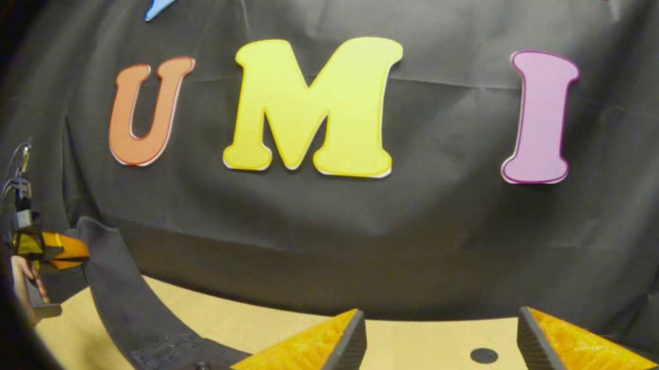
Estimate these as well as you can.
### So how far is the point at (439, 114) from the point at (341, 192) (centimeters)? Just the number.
26.2

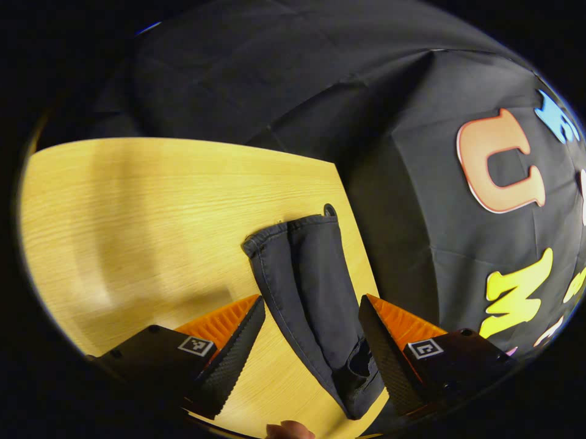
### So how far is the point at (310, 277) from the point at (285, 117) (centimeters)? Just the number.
48.6

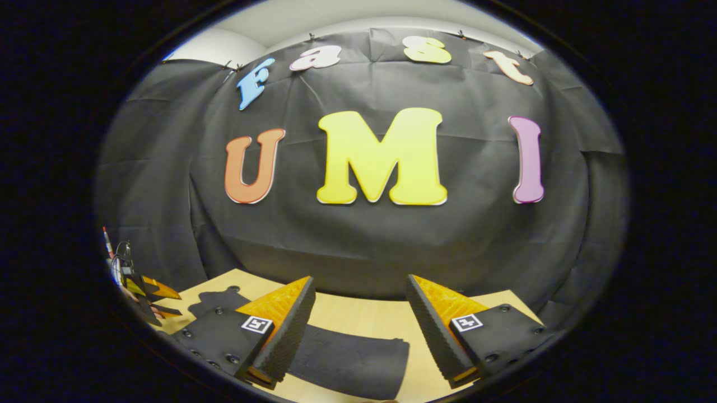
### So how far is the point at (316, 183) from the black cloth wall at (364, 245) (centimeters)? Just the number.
25.6

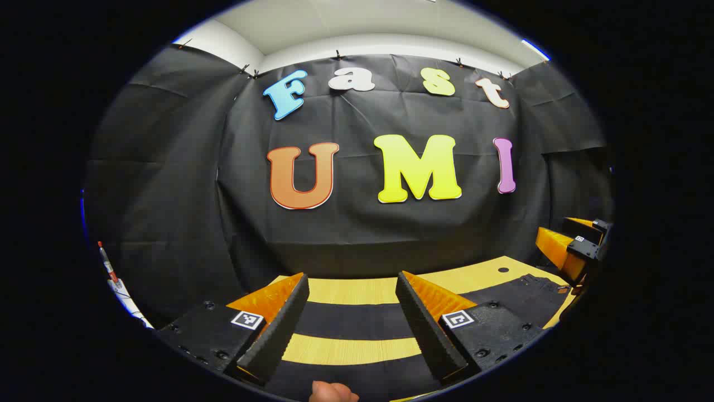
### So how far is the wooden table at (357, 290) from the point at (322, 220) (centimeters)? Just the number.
31.6

